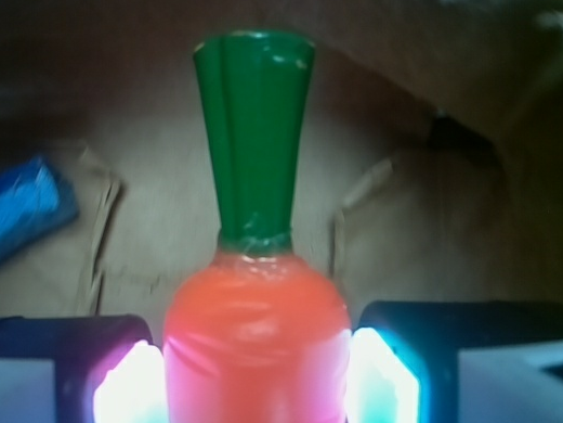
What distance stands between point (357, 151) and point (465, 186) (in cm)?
4.7

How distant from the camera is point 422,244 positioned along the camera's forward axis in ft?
0.540

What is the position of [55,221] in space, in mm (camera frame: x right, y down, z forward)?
(-90, 4, 132)

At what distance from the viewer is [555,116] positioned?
0.083 metres

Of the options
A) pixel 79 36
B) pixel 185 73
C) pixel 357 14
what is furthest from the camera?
pixel 185 73

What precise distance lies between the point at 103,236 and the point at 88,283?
0.068ft

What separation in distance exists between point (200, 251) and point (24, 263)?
76 mm

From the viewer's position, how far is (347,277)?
15.9cm

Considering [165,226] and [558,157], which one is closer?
[558,157]

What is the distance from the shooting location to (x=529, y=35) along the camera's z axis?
7.2 cm

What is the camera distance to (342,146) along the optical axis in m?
0.164

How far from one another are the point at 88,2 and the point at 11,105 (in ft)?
0.205

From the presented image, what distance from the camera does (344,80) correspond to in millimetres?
154

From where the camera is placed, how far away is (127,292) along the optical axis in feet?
0.480

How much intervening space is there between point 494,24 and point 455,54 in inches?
0.58

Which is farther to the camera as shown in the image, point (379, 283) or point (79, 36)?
point (379, 283)

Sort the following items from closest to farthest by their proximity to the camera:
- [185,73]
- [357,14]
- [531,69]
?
[531,69] → [357,14] → [185,73]

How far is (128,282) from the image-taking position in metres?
0.147

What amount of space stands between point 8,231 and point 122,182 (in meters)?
0.049

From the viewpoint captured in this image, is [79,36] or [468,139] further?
[468,139]

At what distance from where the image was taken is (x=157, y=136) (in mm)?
153

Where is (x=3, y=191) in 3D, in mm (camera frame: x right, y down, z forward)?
(-99, -7, 114)

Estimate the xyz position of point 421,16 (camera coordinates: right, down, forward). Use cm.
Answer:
(3.4, -4.7, 8.7)
